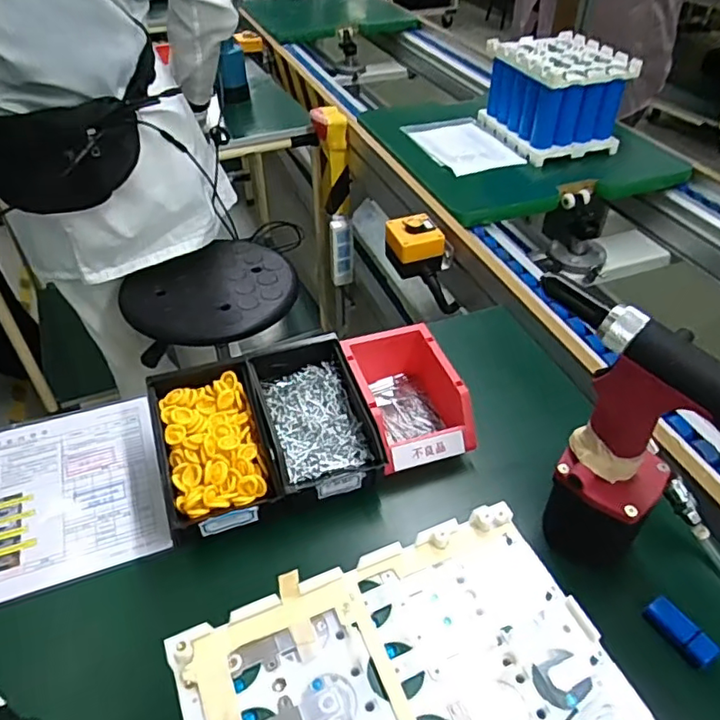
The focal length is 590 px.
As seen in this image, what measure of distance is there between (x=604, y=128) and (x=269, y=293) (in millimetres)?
673

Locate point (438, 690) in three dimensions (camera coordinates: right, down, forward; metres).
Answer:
(0.044, 0.188, 0.333)

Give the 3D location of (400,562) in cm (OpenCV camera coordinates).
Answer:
(2.7, 13.3, 38.5)

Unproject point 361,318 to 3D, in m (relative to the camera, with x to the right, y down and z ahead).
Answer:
(0.005, -0.107, 1.516)

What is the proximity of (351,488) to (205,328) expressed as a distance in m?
0.520

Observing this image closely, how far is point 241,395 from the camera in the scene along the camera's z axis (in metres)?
0.622

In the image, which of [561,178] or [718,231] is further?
[561,178]

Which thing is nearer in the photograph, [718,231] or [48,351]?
[718,231]

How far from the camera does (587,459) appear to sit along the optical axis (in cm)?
49.2

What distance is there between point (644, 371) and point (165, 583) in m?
0.436

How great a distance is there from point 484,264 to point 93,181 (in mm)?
593

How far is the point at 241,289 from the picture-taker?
1.051 m

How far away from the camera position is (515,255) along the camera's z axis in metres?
0.894

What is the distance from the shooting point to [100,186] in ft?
2.918

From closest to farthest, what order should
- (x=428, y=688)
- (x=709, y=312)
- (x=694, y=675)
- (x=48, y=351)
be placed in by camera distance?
(x=428, y=688) → (x=694, y=675) → (x=709, y=312) → (x=48, y=351)

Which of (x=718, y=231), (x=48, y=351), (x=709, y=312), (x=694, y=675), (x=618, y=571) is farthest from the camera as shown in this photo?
(x=48, y=351)

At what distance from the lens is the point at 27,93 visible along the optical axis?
862mm

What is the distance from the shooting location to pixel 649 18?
1409 millimetres

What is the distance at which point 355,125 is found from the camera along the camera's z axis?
1240 millimetres

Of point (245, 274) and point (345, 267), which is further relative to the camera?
point (345, 267)

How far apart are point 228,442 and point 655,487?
0.390 m

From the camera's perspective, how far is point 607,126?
1.053 m

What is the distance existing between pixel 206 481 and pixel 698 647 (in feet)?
1.474
